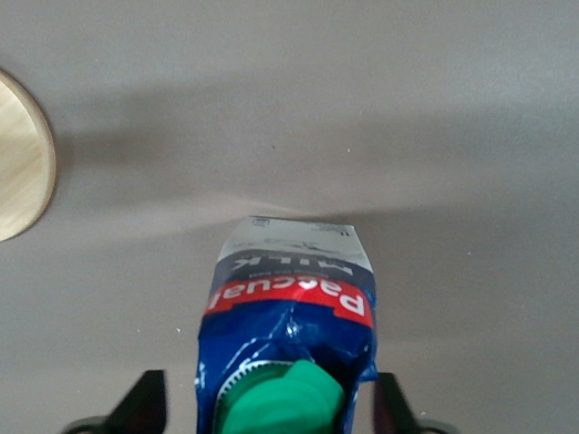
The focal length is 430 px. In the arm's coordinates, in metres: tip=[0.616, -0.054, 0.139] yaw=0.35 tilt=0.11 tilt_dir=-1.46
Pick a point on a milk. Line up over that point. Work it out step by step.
Milk: pixel (290, 303)
Where the gripper would land: (286, 290)
Offset right in the picture: about 0.010 m
Offset up in the picture: about 0.051 m (measured in the arm's xy plane; from this camera angle, the point appears below the landing spot)
Picture right, in the arm's axes = (cos(yaw), sin(yaw)) = (cos(0.35), sin(0.35)) = (0.939, 0.343)
Picture up, in the arm's axes = (-sin(yaw), cos(yaw)) = (-0.343, 0.939)
Move = offset right * picture right + offset up * picture up = 0.010 * (0.939, 0.343) + 0.051 * (-0.343, 0.939) = (-0.008, 0.051) m
New position = tip + move = (0.616, -0.054) + (-0.008, 0.051) = (0.608, -0.003) m
Distance to move = sqrt((-0.008)^2 + 0.051^2) = 0.052 m
Lined up to begin with (within 0.02 m)? 0.052 >= 0.02, so no
